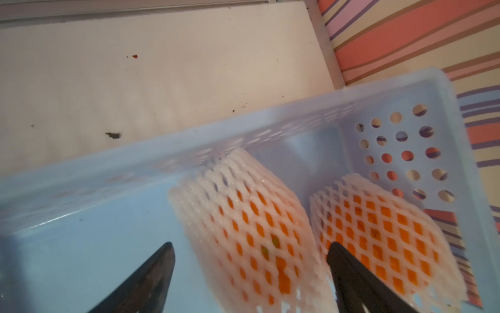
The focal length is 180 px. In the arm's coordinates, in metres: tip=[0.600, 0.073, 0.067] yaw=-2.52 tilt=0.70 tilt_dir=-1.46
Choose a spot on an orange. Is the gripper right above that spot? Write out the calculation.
Orange: at (282, 270)
Where the gripper would land: (251, 252)
Error right in the image: about 0.009 m
Error up in the image: about -0.003 m
Image right, in the arm's axes = (cos(yaw), sin(yaw)) = (cos(-2.52), sin(-2.52)) = (-0.813, -0.582)
Image up, in the arm's axes = (-sin(yaw), cos(yaw)) = (0.582, -0.813)
Move = error right * image right + error up * image up = 0.009 * (-0.813, -0.582) + (-0.003) * (0.582, -0.813) = (-0.009, -0.003) m
Target = tip + move = (0.600, 0.073) + (-0.009, -0.003) = (0.591, 0.070) m
Distance to move = sqrt((-0.009)^2 + (-0.003)^2) = 0.009 m
Lined up (within 0.02 m)? 0.009 < 0.02, so yes
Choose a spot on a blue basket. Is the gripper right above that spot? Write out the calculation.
Blue basket: at (108, 173)
Where the gripper would land: (251, 252)
Error right in the image: about -0.057 m
Error up in the image: about 0.039 m
Image right, in the arm's axes = (cos(yaw), sin(yaw)) = (cos(-2.52), sin(-2.52)) = (-0.813, -0.582)
Image up, in the arm's axes = (-sin(yaw), cos(yaw)) = (0.582, -0.813)
Move = error right * image right + error up * image up = -0.057 * (-0.813, -0.582) + 0.039 * (0.582, -0.813) = (0.069, 0.001) m
Target = tip + move = (0.600, 0.073) + (0.069, 0.001) = (0.669, 0.074) m
Distance to move = sqrt(0.069^2 + 0.001^2) = 0.069 m
Lined up (within 0.02 m)? 0.069 >= 0.02, so no
